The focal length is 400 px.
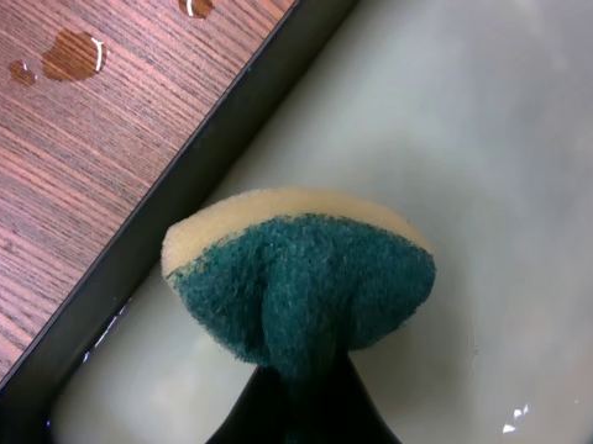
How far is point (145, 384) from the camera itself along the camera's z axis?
134mm

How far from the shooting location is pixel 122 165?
0.130 m

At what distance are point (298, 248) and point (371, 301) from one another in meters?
0.020

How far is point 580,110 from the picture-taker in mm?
139

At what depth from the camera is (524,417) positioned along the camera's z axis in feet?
0.479

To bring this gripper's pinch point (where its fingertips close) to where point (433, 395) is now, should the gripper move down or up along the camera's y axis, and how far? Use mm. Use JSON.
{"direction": "down", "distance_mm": 29}

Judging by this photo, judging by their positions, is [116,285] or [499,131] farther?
[499,131]

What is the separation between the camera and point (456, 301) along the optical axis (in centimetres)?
14.1

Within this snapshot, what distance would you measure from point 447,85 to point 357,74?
31mm

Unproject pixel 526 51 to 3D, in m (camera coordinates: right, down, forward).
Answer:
(0.080, -0.059, 0.136)

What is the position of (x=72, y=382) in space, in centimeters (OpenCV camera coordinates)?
(-7.2, 5.2, 13.0)

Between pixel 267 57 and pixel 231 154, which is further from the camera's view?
pixel 231 154

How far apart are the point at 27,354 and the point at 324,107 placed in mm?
105

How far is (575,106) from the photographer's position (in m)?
0.138

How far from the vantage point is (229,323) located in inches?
3.09

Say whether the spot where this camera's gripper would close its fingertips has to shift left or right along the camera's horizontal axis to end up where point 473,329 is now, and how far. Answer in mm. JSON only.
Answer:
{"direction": "right", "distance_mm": 62}

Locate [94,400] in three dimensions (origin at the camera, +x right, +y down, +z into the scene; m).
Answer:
(-0.066, 0.059, 0.132)

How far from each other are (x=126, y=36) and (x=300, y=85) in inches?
2.25

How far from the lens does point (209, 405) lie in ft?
0.447

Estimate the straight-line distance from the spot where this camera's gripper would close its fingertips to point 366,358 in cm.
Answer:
5.2

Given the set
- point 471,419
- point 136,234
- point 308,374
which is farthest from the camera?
point 471,419

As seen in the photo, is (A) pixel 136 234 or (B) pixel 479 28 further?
(B) pixel 479 28

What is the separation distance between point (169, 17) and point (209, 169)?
5.5 centimetres

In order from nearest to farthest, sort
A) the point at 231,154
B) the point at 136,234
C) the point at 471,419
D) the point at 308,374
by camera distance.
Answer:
1. the point at 308,374
2. the point at 136,234
3. the point at 231,154
4. the point at 471,419

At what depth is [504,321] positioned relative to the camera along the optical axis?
5.61 inches

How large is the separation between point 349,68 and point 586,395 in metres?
0.150

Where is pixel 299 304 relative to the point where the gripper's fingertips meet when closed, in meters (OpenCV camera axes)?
(-0.001, -0.018, -0.017)
